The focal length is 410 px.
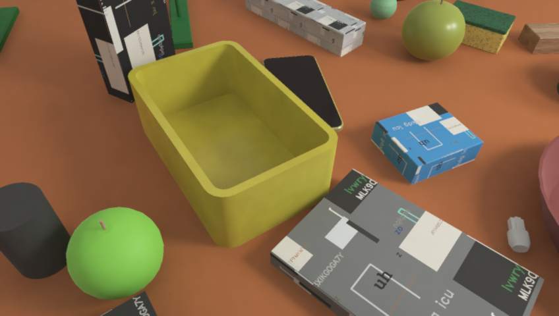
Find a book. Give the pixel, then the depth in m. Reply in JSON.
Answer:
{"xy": [397, 259], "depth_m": 0.343}

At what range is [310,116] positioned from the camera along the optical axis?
385 mm

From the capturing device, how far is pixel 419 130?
0.442m

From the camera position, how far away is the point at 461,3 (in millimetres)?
636

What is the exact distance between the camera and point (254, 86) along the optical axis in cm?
46.2

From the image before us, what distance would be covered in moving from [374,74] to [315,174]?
255 millimetres

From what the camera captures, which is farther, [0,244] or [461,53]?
[461,53]

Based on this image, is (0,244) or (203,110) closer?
(0,244)

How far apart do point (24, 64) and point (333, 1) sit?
0.496 m

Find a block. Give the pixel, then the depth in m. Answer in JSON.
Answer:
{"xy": [540, 38], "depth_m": 0.589}

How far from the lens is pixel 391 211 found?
378 mm

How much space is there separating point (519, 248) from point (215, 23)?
0.524 metres

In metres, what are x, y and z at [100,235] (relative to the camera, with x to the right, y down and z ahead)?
(-0.131, 0.057, 0.298)

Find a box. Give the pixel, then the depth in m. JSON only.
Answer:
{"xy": [425, 142], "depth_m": 0.429}

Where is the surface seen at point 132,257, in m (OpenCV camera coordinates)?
(-0.108, 0.073, 0.299)

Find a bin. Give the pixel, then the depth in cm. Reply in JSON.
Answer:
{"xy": [234, 139], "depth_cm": 46.3}

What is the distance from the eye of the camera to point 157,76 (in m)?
0.448

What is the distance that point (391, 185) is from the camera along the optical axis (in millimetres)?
425

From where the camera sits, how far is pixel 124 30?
45.6cm

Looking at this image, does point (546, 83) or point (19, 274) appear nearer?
point (19, 274)

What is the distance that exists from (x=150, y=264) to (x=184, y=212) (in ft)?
0.293
